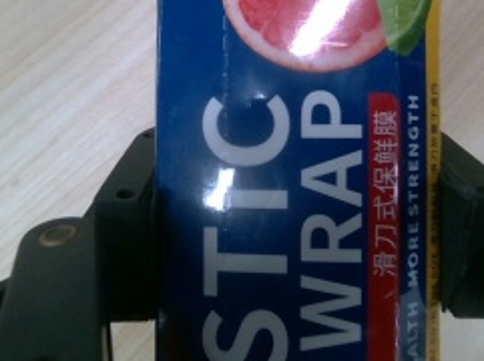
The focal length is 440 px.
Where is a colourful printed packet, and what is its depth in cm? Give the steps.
Position in the image: (300, 121)
Endpoints: (157, 126), (436, 126)
Apparent span = 436 - 157 = 279 px
True span ≈ 4.8 cm
Distance from the camera = focal length · true span / apparent span = 440 · 4.8 / 279 = 7.6 cm
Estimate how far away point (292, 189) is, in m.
0.073
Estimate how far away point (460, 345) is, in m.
0.180
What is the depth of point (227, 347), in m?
0.074
